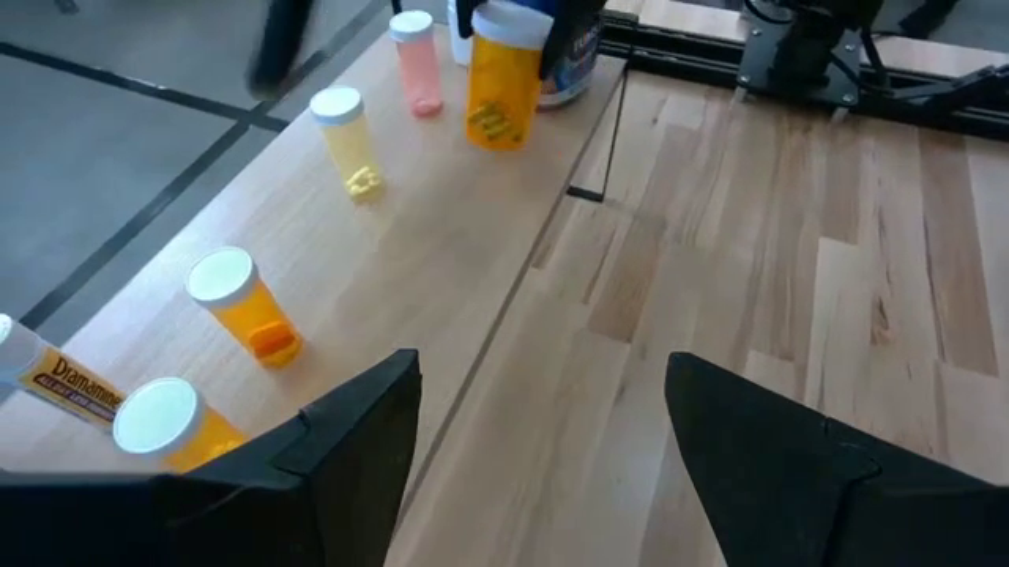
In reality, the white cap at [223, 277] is 0.026 m wide.
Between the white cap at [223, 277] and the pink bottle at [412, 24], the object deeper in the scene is the pink bottle.
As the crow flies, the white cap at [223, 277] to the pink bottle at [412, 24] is 0.198 m.
